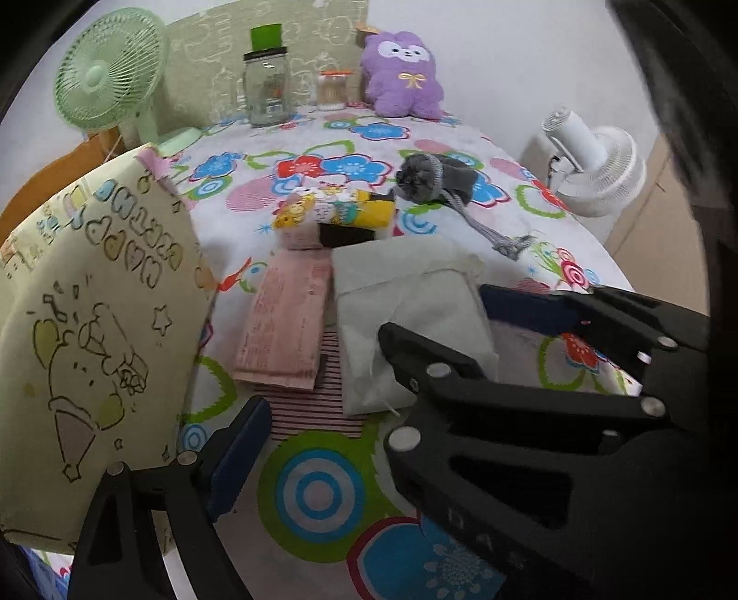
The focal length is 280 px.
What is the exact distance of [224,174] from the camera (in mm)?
251

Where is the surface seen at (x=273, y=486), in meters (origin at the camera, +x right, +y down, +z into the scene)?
(-0.041, 0.067, 0.098)

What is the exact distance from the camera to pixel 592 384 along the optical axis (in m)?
0.126

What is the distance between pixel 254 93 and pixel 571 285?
1.600ft

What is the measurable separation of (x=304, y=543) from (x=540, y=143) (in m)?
0.915

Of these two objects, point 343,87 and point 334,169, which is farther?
point 343,87

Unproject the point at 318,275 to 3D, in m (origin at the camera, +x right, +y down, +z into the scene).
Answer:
(-0.029, -0.025, 0.150)

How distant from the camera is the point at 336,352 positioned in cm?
13.5

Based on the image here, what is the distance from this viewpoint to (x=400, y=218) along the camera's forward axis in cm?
19.9

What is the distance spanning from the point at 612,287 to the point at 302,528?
0.183m

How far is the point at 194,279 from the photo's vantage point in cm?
11.6

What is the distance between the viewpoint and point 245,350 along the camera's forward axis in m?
0.125

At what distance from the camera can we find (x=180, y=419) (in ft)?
0.349

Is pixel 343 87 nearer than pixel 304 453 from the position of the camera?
No

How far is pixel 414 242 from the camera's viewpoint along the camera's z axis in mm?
148

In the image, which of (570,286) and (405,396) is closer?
(405,396)

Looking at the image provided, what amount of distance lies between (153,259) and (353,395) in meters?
0.097
